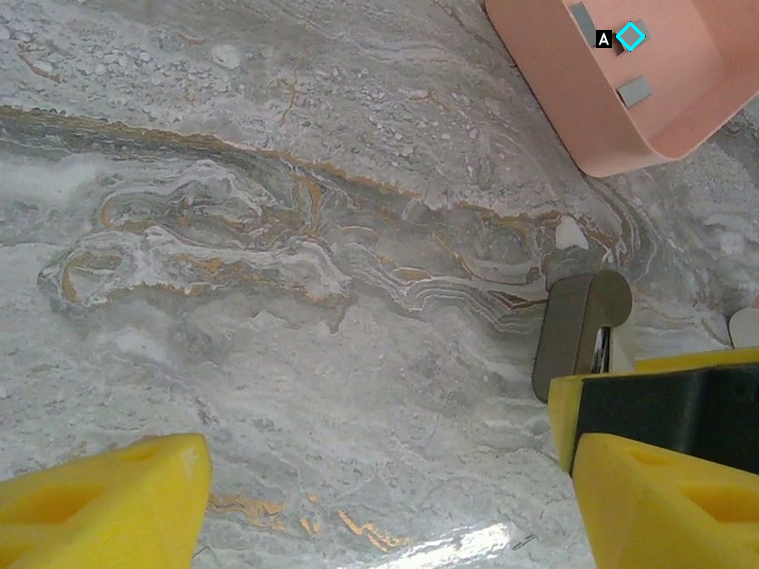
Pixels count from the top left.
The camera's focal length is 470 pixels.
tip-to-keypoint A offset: 14 centimeters to the right, 9 centimeters up, 24 centimeters forward
